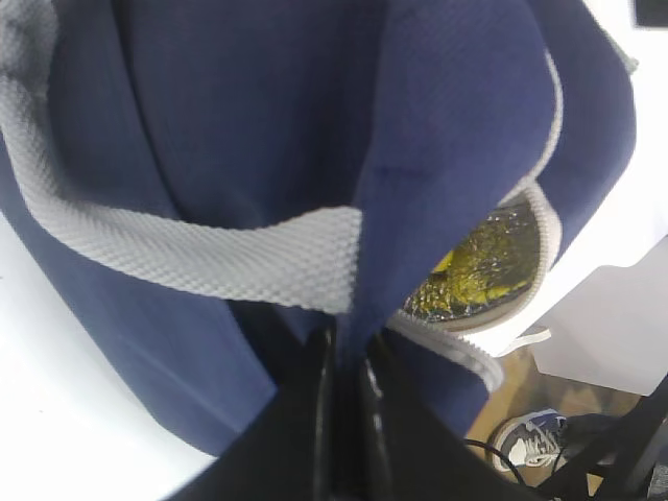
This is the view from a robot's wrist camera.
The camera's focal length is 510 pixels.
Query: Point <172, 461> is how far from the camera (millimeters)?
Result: Roughly 270 mm from the viewpoint.
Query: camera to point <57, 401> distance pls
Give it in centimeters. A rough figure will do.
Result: Somewhere near 24 cm.
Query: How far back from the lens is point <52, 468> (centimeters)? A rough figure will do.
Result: Estimated at 24 cm.
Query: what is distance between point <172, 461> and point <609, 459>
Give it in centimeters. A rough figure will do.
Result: It's about 50 cm.
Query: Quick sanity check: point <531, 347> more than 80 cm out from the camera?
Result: yep
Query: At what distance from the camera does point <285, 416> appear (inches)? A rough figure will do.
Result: The camera is 3 in from point <285, 416>.
